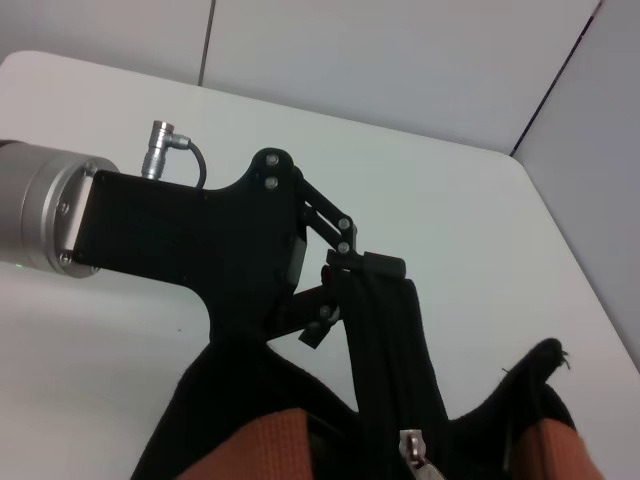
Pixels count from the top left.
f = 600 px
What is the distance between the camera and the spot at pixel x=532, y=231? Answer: 66.2 centimetres or so.
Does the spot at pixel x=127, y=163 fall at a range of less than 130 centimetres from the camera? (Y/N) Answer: Y.
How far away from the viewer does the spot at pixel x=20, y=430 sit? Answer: That's 34.1 centimetres.
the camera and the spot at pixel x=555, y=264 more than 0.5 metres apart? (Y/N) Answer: Y.
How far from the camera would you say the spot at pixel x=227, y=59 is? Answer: Close to 67.1 centimetres.
